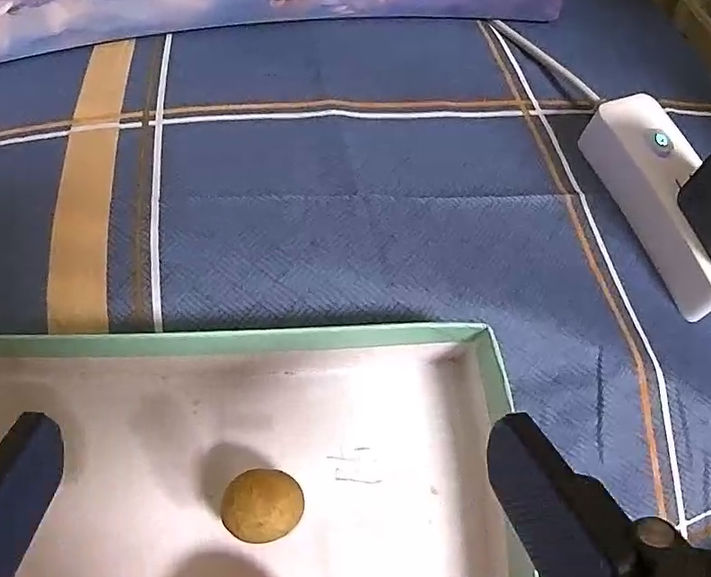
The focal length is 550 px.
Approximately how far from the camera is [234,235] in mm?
218

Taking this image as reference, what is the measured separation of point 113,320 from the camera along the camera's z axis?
7.69 inches

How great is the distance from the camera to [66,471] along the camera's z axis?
0.171 m

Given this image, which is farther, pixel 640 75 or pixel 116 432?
pixel 640 75

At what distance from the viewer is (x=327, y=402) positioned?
0.643ft

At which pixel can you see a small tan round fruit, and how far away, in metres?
[263,504], 0.157 metres

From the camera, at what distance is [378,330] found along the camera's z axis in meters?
0.183

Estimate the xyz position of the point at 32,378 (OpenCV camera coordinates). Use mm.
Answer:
(-121, 36, 182)

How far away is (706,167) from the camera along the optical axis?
202mm

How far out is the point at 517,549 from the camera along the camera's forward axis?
16.1 cm

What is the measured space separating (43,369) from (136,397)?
0.037 m

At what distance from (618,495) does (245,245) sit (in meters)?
0.182

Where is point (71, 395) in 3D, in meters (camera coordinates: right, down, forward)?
(-0.104, 0.041, 0.183)

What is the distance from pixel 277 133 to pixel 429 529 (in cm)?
18.3

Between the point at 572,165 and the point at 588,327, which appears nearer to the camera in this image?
the point at 588,327

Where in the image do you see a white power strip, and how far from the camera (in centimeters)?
(647, 188), 23.6 centimeters

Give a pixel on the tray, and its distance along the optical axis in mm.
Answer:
(140,343), 173 mm

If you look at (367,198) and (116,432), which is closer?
(116,432)

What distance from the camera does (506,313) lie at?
0.717ft

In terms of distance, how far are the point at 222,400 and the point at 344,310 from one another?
5.6 cm
